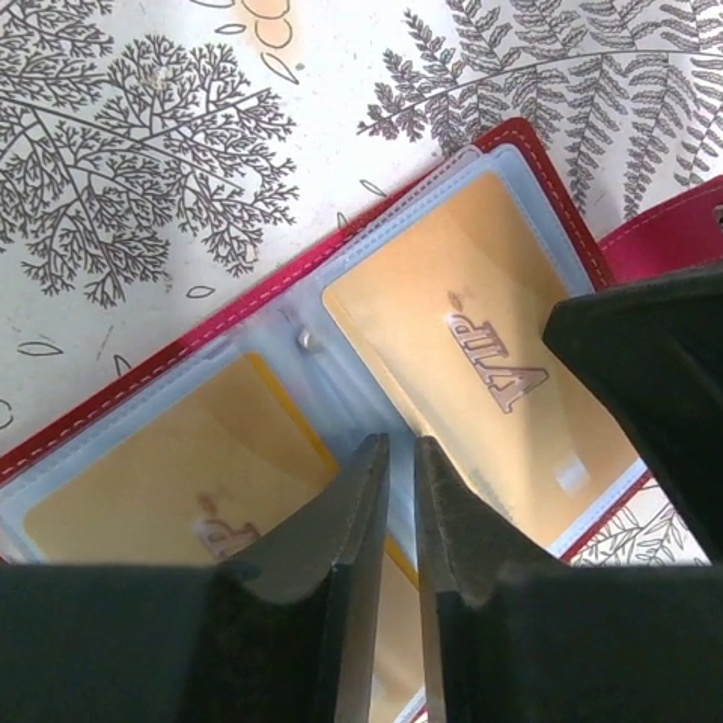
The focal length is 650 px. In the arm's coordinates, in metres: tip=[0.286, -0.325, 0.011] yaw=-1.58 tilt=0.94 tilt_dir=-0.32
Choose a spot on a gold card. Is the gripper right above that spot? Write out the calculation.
Gold card: pixel (442, 305)
Going straight down, the gripper lands at: (402, 449)
Error right in the picture ≈ 0.009 m
Error up in the picture ≈ 0.033 m
Picture right, in the arm's axes = (cos(yaw), sin(yaw)) = (cos(-1.58), sin(-1.58)) = (-0.009, -1.000)
Picture up, in the arm's axes = (-sin(yaw), cos(yaw)) = (1.000, -0.009)
Move = error right · picture right + error up · picture up = 0.009 · (-0.009, -1.000) + 0.033 · (1.000, -0.009) = (0.033, -0.009) m
Target = tip + move = (0.286, -0.325) + (0.033, -0.009) = (0.319, -0.334) m
Length of the move = √(0.033² + (-0.009)²) = 0.034 m
Lined up (within 0.02 m)? 0.034 ≥ 0.02, so no
